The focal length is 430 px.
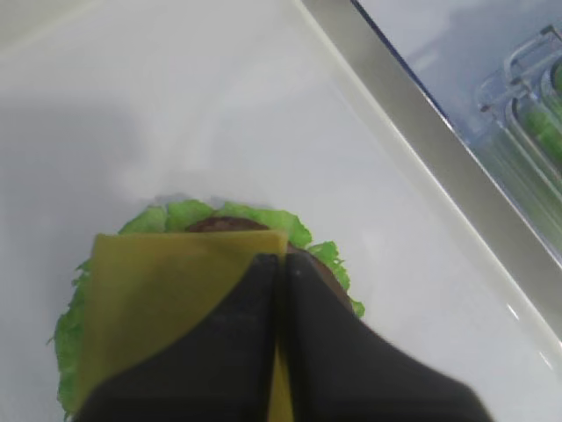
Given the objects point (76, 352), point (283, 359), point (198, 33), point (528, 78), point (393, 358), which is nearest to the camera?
point (393, 358)

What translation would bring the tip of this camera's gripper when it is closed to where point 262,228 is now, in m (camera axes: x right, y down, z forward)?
(-0.008, -0.014, 0.038)

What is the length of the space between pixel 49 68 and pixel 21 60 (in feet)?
0.050

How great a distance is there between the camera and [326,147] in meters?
0.203

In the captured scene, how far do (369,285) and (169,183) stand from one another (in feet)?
0.337

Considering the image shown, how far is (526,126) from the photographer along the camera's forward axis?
15.2cm

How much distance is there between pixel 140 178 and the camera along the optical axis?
20.1 cm

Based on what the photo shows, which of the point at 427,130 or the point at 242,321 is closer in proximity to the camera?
the point at 242,321

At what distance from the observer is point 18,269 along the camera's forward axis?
0.194 m

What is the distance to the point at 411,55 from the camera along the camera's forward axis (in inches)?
8.37

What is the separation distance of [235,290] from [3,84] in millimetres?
189

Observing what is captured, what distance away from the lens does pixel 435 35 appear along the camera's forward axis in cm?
21.4

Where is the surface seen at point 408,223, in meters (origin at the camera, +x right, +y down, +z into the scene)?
(0.057, 0.012, 0.196)

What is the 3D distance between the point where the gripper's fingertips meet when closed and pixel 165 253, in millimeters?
38

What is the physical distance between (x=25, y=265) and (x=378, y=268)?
0.158m

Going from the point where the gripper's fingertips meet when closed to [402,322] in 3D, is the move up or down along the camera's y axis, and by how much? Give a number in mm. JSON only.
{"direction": "down", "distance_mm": 29}

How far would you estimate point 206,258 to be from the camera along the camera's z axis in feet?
0.427

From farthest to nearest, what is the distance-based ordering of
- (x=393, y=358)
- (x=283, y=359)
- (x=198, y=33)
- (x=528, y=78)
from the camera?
(x=198, y=33), (x=528, y=78), (x=283, y=359), (x=393, y=358)

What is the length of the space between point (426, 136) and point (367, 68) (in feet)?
0.140

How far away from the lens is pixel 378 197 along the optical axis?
0.650 feet

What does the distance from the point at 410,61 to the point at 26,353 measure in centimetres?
22.1

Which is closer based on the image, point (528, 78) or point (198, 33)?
point (528, 78)

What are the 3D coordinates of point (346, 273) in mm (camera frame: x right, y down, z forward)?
(26, 31, 174)

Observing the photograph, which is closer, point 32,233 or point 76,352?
point 76,352

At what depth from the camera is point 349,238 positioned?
0.195m

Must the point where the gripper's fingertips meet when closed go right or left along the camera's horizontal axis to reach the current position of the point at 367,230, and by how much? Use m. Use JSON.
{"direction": "right", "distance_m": 0.039}

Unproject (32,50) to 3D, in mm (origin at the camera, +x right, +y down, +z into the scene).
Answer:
(-125, -73, 215)
